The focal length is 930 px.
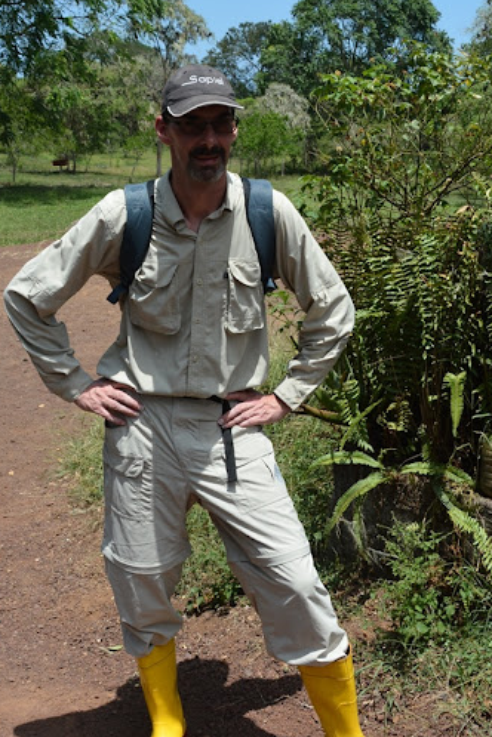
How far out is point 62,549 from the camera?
4.95m

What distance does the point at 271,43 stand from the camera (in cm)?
6181

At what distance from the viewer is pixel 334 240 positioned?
4.24 meters

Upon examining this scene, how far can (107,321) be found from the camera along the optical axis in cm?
937

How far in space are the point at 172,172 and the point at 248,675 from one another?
6.56 feet

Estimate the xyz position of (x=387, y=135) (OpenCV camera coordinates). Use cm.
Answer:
(69, -113, 455)

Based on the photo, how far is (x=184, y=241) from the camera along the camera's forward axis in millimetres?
2808

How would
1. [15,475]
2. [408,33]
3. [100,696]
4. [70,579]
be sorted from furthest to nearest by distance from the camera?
[408,33]
[15,475]
[70,579]
[100,696]

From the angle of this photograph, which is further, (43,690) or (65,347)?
(43,690)

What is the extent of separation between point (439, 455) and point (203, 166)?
5.62 ft

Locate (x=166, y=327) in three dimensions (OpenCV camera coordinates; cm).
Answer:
(-24, -12, 282)

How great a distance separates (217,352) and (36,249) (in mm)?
11646

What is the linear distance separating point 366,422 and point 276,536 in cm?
136

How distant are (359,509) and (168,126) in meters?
1.78

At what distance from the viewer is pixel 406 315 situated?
12.4 ft

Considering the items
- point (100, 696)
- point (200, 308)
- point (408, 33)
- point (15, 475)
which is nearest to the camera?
point (200, 308)

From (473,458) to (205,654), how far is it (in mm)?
1372

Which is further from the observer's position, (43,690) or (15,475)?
(15,475)

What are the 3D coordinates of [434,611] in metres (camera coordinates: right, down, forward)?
(0.71, 0.92, 3.47)

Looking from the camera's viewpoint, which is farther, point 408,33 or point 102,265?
point 408,33

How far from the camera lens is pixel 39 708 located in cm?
352

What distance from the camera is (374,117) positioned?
189 inches

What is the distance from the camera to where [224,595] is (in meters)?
4.16
